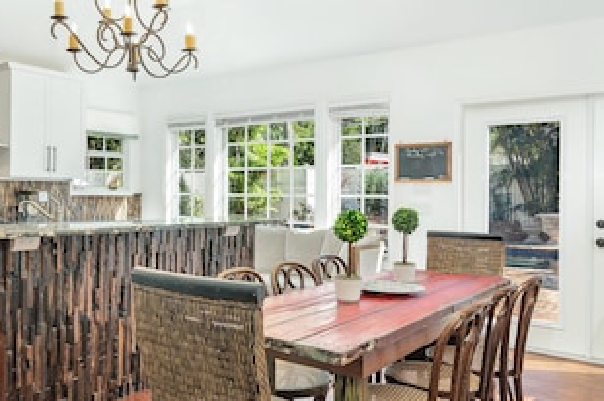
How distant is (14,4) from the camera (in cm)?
496

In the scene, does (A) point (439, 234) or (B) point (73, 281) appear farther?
(A) point (439, 234)

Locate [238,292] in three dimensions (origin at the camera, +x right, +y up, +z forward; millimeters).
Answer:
(-166, -231, 1526)

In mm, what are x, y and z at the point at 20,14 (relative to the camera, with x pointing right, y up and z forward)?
(-2558, 1694, 5137)

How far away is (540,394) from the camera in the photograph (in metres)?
4.13

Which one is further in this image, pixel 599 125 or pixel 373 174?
pixel 373 174

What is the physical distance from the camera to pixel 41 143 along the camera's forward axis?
5.82 meters

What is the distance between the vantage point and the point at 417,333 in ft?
8.11

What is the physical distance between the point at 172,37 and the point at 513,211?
141 inches

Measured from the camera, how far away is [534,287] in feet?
9.78

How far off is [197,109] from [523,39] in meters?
3.34

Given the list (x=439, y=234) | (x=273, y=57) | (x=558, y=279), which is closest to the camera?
(x=439, y=234)

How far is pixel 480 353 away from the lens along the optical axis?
11.2ft

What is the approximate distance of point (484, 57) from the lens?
512 centimetres

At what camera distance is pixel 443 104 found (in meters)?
5.30

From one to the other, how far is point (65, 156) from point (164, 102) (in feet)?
4.74

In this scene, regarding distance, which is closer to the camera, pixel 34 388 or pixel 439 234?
pixel 34 388

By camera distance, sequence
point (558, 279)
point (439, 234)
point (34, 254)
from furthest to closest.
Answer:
1. point (558, 279)
2. point (439, 234)
3. point (34, 254)

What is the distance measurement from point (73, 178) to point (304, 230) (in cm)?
253

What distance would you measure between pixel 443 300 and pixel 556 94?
265 centimetres

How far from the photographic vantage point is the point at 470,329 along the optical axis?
7.63ft

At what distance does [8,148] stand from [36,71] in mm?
840

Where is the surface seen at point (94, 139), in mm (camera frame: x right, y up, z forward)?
(-2461, 727, 6861)
